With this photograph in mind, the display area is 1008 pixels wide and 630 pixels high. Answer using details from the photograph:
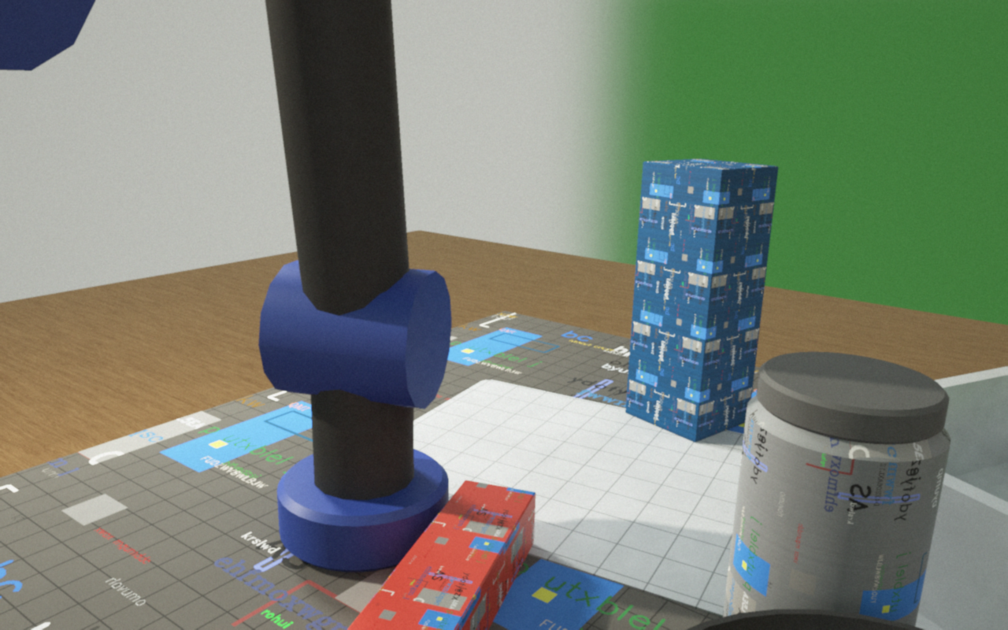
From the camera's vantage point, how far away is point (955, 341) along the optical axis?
3.971 m

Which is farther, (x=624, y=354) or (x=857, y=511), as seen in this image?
(x=624, y=354)

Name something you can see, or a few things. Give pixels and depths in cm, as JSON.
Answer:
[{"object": "jar", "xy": [838, 487], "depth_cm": 32.0}]

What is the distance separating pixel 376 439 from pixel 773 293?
187.26 inches

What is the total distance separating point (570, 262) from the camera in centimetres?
560.5

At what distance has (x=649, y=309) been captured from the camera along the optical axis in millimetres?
630

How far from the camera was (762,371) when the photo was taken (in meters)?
0.355

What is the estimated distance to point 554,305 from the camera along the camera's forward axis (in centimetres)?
445.9

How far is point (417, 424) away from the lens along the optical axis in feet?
2.087

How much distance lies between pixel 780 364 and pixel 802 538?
7.8cm

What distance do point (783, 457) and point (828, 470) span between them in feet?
0.062

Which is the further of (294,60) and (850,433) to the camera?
(294,60)

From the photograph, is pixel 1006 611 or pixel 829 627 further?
pixel 1006 611

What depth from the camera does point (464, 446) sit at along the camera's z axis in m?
0.599

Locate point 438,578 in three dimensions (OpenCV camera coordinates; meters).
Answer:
(-0.031, 0.126, 0.377)

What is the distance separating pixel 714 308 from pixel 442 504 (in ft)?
0.848

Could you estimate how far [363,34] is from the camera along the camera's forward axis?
0.362 m

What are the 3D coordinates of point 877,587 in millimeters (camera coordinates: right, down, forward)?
(155, 113, 328)
